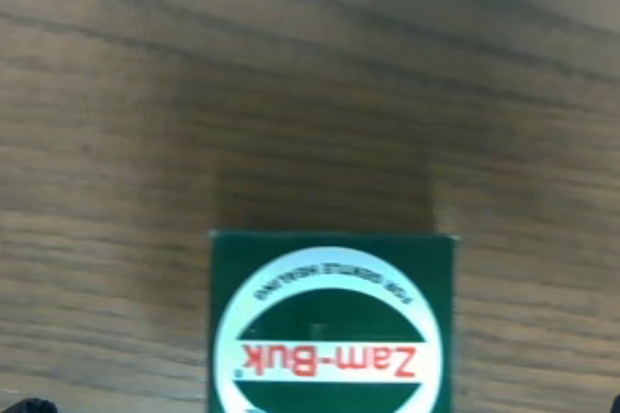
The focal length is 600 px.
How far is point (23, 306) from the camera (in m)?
0.174
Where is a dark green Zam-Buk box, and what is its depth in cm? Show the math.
Position in the image: (328, 384)
Opposite edges: (210, 355), (450, 360)
Apparent size = √((450 − 210)² + (360 − 355)²) = 240 px
Actual size ≈ 5.9 cm
Distance from the camera = focal length × actual size ÷ apparent size = 600 × 5.9 ÷ 240 = 14.8 cm
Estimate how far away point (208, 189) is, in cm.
17.8
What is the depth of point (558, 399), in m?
0.176
